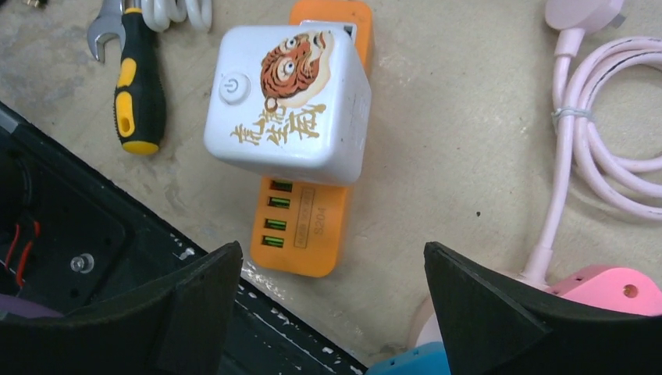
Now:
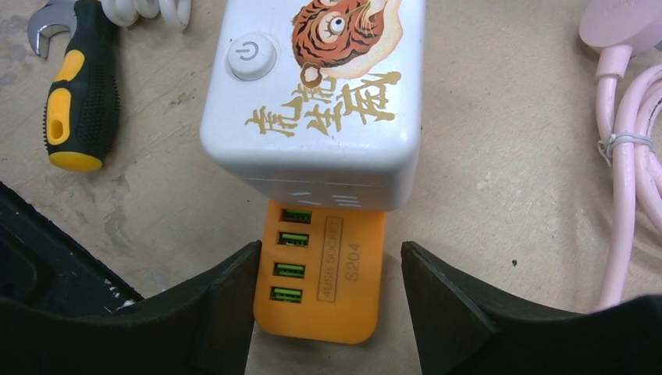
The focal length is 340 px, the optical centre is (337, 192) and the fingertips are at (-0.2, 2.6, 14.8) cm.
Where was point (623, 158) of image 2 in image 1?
[564, 129]
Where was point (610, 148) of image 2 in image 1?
[557, 119]
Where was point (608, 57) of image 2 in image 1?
[564, 38]
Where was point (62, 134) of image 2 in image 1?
[129, 128]
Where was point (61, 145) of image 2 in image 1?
[130, 137]
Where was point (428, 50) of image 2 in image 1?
[412, 37]
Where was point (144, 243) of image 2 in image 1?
[194, 206]
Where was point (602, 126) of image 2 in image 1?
[555, 100]
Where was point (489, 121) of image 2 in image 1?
[463, 97]
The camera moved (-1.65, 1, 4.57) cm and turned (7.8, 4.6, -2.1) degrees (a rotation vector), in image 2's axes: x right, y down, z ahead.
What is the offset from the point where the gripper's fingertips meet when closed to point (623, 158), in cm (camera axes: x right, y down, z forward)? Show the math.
Same point in image 1: (564, 129)
Lens distortion: small
With the camera's turn undone = (564, 129) rotated by (-7.8, -4.6, 2.1) degrees = (525, 185)
Disparity in x = 525 - 623 = -98 px
Pixels from centre = 525 - 337 = 188 px
Depth = (focal length * move right - pixels from centre * move ahead) / disparity = (340 * (-1.65) - 188 * 4.57) / (-98) = (-561 - 859.16) / (-98) = -1420.16 / (-98) = 14.5 cm
Right of the camera ≈ 12.4 cm
Down from the camera ≈ -1.4 cm
From the fingertips = (right, down, depth) - fingertips = (12.4, -1.4, 14.5) - (-0.2, 2.6, 14.8) = (12.6, -4.0, -0.3) cm
Between the fingers? no
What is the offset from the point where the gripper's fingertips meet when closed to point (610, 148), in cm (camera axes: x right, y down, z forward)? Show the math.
Same point in image 1: (557, 119)
Lens distortion: small
With the camera's turn undone = (557, 119) rotated by (-7.8, -4.6, 2.1) degrees = (518, 176)
Disparity in x = 518 - 610 = -92 px
Pixels from centre = 518 - 337 = 181 px
Depth = (focal length * move right - pixels from centre * move ahead) / disparity = (340 * (-1.65) - 181 * 4.57) / (-92) = (-561 - 827.17) / (-92) = -1388.17 / (-92) = 15.1 cm
Right of the camera ≈ 12.3 cm
Down from the camera ≈ -2.0 cm
From the fingertips = (right, down, depth) - fingertips = (12.3, -2.0, 15.1) - (-0.2, 2.6, 14.8) = (12.5, -4.6, 0.3) cm
Between the fingers? no
